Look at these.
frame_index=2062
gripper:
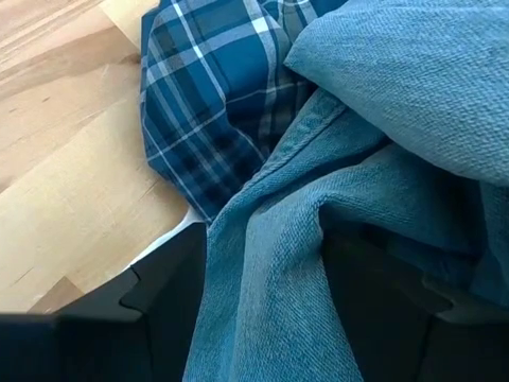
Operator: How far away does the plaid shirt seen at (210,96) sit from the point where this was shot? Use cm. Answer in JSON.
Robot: {"answer_cm": 13.4}
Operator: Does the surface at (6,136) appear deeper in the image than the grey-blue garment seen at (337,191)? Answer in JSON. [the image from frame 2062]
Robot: {"answer": true}
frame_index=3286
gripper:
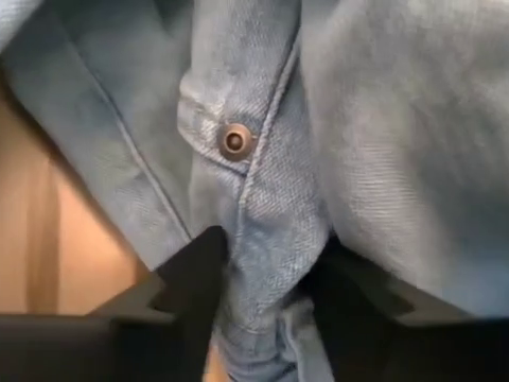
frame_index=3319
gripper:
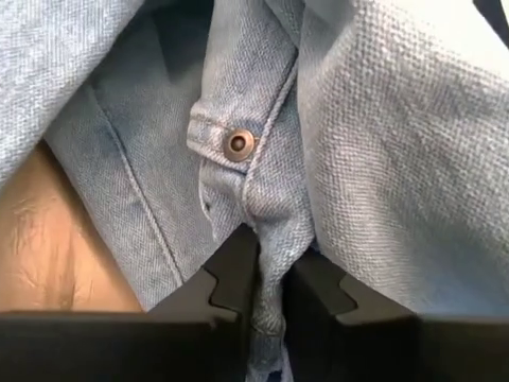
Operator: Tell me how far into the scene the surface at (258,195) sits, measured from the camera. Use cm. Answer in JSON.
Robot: {"answer_cm": 9.0}
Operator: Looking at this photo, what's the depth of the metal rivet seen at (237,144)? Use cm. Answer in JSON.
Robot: {"answer_cm": 9.5}
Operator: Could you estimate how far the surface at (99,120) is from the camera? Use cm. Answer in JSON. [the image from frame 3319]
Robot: {"answer_cm": 12.8}
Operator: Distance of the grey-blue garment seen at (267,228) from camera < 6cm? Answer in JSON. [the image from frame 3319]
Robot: {"answer": false}
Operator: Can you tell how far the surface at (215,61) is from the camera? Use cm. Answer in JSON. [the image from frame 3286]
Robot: {"answer_cm": 9.0}
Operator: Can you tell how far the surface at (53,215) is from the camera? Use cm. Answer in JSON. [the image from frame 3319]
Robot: {"answer_cm": 12.7}
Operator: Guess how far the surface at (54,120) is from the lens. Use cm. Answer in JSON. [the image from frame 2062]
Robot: {"answer_cm": 15.4}
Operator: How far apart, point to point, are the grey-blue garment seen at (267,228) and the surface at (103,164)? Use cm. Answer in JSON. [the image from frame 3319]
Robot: {"answer_cm": 7.3}
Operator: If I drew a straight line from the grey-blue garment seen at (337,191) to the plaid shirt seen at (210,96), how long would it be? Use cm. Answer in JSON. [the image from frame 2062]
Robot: {"answer_cm": 6.2}
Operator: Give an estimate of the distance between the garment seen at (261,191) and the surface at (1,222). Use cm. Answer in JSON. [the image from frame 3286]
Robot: {"answer_cm": 8.5}
